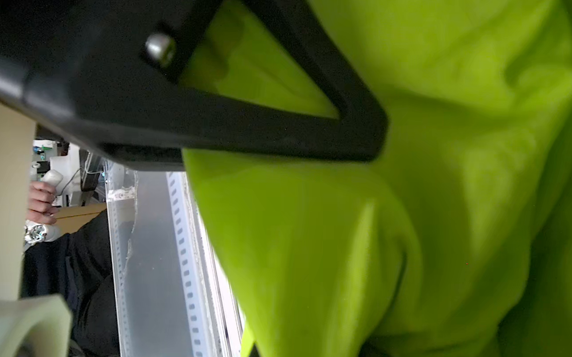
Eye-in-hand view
The z-distance from the camera to the shorts located at x=473, y=69 is 6.2 cm.
The z-distance from the camera to point x=476, y=36 is 6.0 cm.
The z-distance from the camera to point x=537, y=177 is 6.2 cm.
The z-distance from the camera to point x=43, y=122 is 6.5 cm.
The z-distance from the camera to point x=567, y=230 is 7.0 cm.
The z-distance from the camera to point x=96, y=35 is 5.8 cm.
Point x=444, y=6 is at a depth of 6.0 cm.
